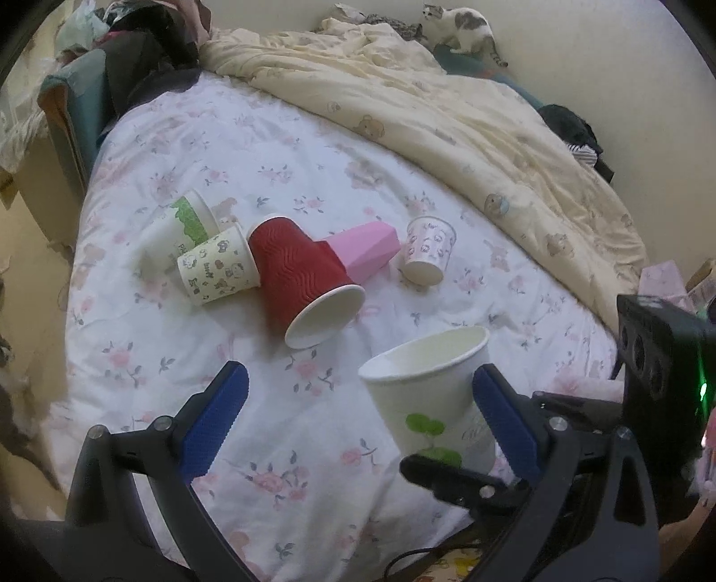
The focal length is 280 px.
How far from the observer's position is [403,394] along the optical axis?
0.366ft

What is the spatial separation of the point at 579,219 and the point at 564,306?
0.310 meters

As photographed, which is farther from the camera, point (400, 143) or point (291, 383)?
point (400, 143)

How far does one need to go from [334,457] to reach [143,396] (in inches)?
7.39

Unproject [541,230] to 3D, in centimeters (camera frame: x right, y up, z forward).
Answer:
(34.5, 10.7, 43.4)

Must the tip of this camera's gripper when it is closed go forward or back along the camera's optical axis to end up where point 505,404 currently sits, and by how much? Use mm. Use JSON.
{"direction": "back", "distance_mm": 52}

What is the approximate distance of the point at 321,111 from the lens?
1.628 feet

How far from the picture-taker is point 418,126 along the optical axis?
1.552ft

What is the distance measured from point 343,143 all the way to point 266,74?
31.5 cm

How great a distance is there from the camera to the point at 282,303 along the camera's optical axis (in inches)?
8.99

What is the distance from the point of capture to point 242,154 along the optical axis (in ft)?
1.276

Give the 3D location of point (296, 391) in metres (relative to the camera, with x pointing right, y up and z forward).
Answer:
(-0.059, -0.098, 0.242)

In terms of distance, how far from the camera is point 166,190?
30.6 cm

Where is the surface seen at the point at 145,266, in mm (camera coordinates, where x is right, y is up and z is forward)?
(-242, 23, 242)

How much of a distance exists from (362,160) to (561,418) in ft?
1.593

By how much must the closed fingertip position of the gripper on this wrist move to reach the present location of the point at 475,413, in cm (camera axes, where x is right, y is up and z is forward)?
(5.4, -2.4, -2.0)

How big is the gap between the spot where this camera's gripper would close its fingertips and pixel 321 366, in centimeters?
14.6

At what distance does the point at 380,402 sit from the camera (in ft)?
0.404

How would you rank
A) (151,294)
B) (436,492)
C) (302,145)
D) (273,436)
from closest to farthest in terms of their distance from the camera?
(436,492) → (273,436) → (151,294) → (302,145)

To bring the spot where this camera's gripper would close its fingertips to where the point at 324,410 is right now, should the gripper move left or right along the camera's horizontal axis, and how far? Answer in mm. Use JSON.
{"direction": "left", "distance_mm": 33}

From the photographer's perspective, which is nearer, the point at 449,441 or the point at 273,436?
the point at 449,441

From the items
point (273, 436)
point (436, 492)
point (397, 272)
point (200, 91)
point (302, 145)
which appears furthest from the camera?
point (200, 91)

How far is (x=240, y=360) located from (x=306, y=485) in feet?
0.430

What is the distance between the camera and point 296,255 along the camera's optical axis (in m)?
0.243

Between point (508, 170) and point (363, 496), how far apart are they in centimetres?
66.5

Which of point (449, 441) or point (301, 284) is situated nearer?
point (449, 441)

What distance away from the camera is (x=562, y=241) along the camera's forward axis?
1.384 feet
